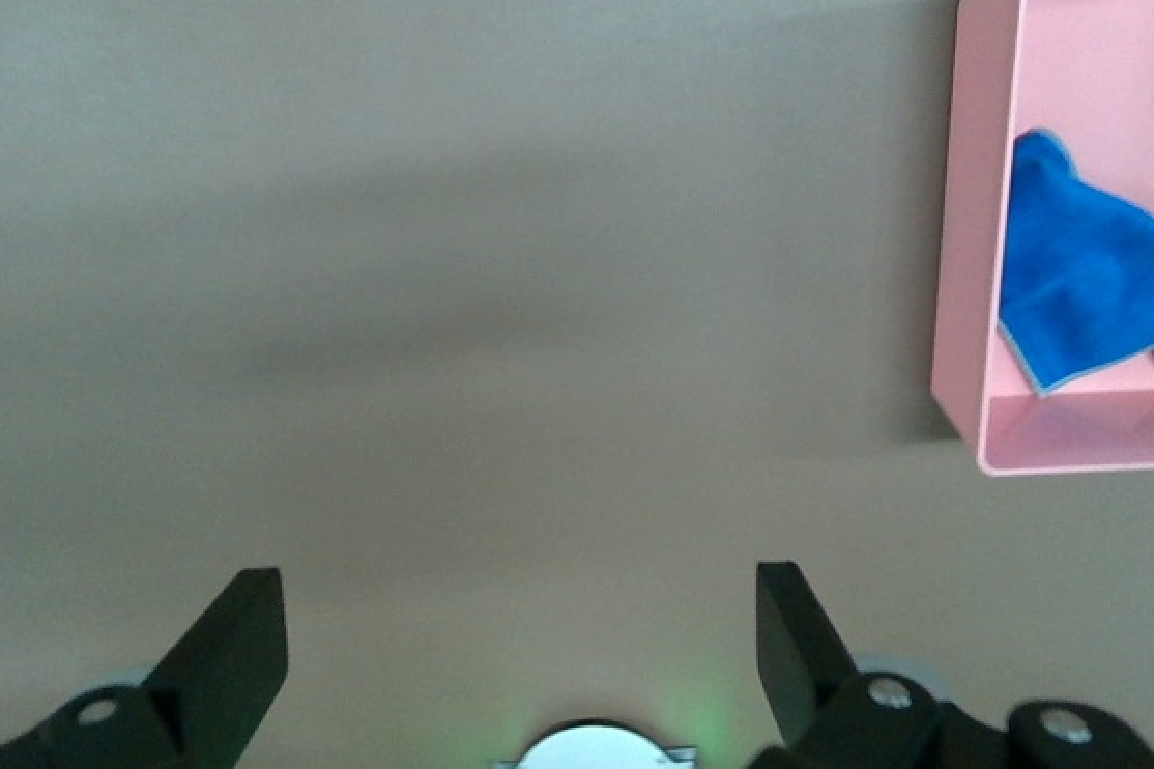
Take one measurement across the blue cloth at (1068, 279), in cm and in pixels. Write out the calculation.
True size: about 13.0 cm
Edge pixels: (1010, 343), (1138, 205)
Apparent size = sqrt((1138 - 1010)^2 + (343 - 205)^2) = 188 px
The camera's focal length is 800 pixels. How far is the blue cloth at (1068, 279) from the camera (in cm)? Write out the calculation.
Distance = focal length * true size / apparent size = 800 * 13.0 / 188 = 55.3 cm
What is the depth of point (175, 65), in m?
0.559
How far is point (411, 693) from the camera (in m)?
0.711
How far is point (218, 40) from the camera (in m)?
0.554
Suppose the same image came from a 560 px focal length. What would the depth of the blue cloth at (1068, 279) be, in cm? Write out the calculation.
Distance = focal length * true size / apparent size = 560 * 13.0 / 188 = 38.7 cm
